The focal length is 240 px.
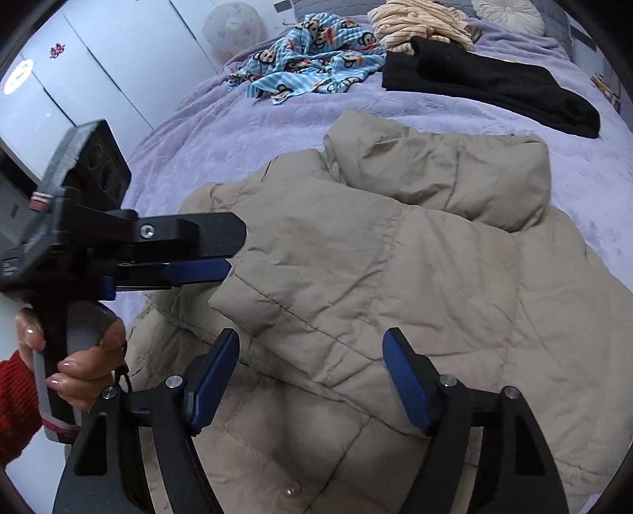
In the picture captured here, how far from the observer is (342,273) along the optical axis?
0.495 ft

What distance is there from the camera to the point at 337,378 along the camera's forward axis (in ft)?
0.44

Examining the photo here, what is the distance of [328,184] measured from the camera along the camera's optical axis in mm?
180

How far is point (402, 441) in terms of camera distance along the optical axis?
12.0 cm

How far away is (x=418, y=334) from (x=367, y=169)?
0.470ft

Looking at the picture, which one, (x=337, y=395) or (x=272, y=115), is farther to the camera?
(x=272, y=115)

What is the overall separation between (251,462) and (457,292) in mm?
186

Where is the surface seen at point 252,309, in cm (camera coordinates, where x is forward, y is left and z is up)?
(14.3, 3.4, -2.3)

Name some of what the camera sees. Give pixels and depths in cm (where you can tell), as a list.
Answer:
- striped cream garment (419,19)
- folded sleeve (356,285): 14.8 cm
- bed (237,131): 41.3 cm
- black garment (494,87)
- blue monkey-print cloth (312,67): 44.6 cm

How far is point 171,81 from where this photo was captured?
1.20m

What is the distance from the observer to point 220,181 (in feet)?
1.14

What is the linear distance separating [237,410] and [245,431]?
0.77 inches

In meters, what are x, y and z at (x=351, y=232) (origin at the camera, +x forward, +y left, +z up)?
(0.158, -0.028, 0.025)

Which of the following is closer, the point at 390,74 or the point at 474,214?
the point at 474,214

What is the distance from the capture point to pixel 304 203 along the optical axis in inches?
6.82

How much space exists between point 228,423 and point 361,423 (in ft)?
0.34

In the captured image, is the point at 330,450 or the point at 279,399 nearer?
the point at 330,450

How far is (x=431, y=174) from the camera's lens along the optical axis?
17.4cm
